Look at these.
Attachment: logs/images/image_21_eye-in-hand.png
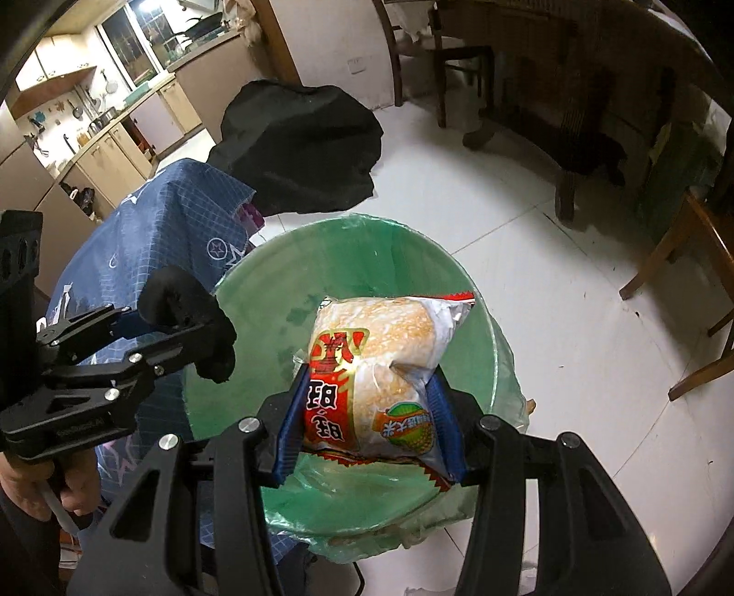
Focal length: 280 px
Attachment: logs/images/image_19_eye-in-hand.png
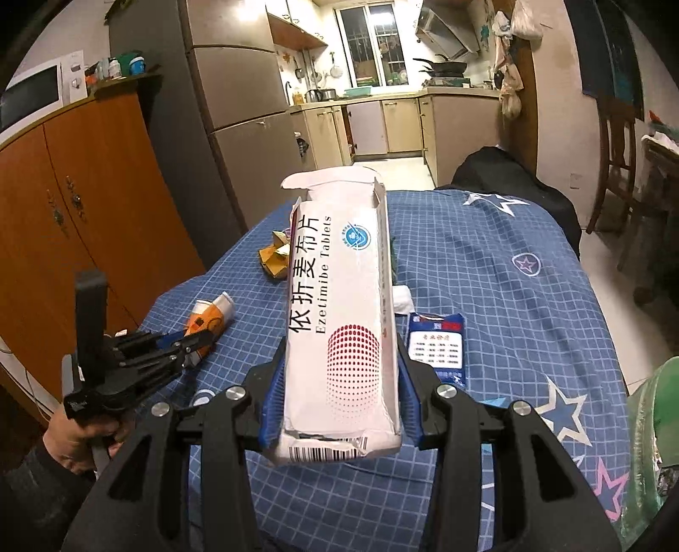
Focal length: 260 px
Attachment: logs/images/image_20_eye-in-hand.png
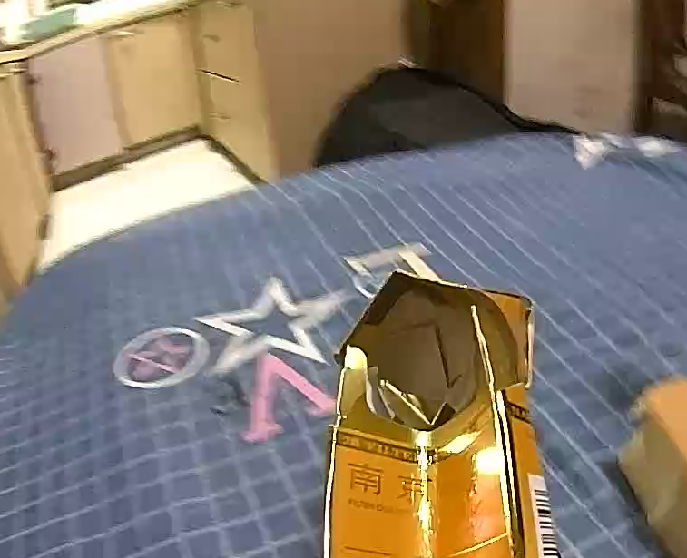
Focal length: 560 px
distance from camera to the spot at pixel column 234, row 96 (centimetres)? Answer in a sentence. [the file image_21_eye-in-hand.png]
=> The picture puts the spot at pixel column 234, row 96 at a depth of 111.3 centimeters.
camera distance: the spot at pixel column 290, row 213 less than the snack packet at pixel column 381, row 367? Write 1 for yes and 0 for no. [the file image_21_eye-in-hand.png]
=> 0
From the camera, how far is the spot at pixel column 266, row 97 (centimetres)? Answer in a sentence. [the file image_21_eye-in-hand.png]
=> The spot at pixel column 266, row 97 lies at roughly 97.1 centimeters from the camera.
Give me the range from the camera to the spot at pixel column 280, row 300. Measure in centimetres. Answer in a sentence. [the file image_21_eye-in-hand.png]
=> The range from the camera to the spot at pixel column 280, row 300 is 27.3 centimeters.
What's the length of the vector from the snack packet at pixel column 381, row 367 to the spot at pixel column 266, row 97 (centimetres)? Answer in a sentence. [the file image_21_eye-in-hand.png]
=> Taking depth into account, the snack packet at pixel column 381, row 367 and the spot at pixel column 266, row 97 are 139.1 centimeters apart.
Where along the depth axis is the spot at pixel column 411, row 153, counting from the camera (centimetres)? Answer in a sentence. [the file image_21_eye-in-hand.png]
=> The camera is separated from the spot at pixel column 411, row 153 by 104.4 centimeters.
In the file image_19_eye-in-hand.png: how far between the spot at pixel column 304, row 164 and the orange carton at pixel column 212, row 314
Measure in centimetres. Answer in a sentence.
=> distance from the spot at pixel column 304, row 164 to the orange carton at pixel column 212, row 314 is roughly 149.4 centimeters
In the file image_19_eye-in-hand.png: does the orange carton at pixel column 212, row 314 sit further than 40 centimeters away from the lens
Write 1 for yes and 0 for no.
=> 0
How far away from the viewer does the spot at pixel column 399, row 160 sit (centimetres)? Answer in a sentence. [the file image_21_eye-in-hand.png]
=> Measured from the camera, the spot at pixel column 399, row 160 is 103.5 centimeters away.
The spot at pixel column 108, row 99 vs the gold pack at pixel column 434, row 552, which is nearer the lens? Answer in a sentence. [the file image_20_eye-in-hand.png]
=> Between the spot at pixel column 108, row 99 and the gold pack at pixel column 434, row 552, the one closer to the camera is the gold pack at pixel column 434, row 552.
